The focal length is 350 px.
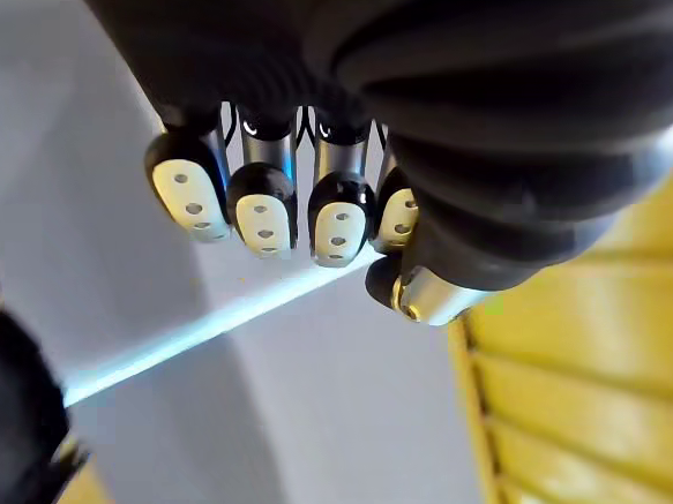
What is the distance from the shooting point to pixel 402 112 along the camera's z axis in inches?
2.18

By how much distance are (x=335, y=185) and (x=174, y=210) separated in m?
0.052

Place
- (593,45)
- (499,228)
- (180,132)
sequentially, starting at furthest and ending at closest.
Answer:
(180,132) > (499,228) > (593,45)

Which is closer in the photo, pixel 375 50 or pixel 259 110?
pixel 375 50

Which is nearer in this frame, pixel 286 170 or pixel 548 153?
pixel 548 153

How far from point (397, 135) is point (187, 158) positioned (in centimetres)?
6.4

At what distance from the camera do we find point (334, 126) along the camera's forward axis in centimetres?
9.3

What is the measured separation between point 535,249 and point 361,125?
54 mm

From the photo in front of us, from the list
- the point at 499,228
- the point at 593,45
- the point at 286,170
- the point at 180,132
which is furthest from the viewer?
the point at 286,170

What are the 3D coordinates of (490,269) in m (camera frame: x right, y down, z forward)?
(0.033, 0.004, 0.074)

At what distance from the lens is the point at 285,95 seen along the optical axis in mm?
67

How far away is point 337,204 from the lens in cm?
11.3

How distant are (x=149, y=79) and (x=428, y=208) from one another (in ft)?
0.195

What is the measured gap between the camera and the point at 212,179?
0.353 ft

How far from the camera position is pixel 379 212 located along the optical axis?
0.119m

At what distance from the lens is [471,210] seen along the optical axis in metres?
0.061

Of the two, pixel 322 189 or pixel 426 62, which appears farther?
pixel 322 189

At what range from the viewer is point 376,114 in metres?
0.059

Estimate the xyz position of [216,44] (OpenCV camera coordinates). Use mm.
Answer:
(-20, -34, 60)

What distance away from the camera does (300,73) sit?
0.063 m

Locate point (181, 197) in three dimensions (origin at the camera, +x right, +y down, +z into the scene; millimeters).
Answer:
(-47, -16, 109)

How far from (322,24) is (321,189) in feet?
0.211

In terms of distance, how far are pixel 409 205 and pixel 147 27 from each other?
7.5 cm
